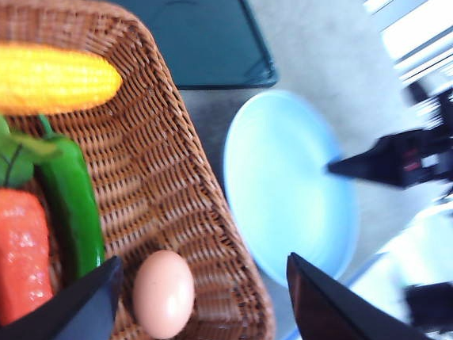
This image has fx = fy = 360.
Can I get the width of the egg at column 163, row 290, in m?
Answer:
0.043
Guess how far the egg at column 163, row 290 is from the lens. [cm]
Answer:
24.9
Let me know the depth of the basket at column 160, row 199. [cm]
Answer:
30.7
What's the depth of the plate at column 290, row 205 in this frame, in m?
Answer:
0.443
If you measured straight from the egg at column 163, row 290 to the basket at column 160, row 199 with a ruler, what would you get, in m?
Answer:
0.083
